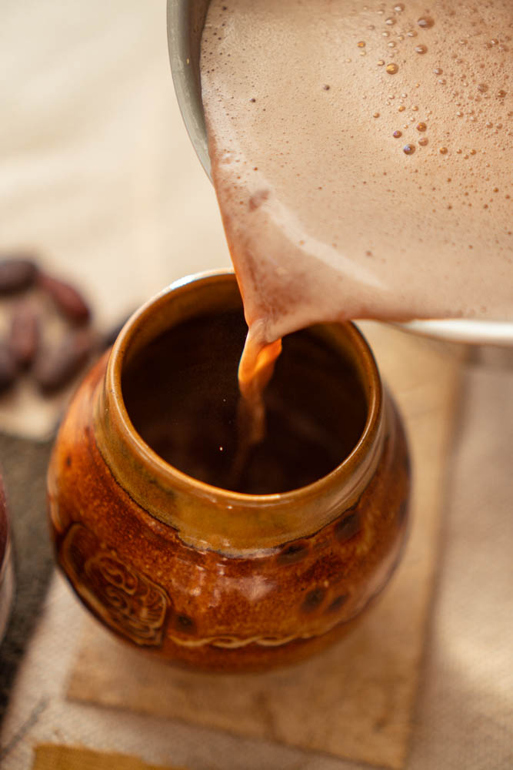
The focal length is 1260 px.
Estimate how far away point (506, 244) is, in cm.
31.2
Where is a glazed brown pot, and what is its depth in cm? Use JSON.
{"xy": [221, 535], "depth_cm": 31.2}
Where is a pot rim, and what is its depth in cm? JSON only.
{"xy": [218, 491], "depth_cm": 30.6}
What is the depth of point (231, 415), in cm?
37.1
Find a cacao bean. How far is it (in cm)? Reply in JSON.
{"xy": [24, 333], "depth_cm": 45.9}
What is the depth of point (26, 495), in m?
0.416
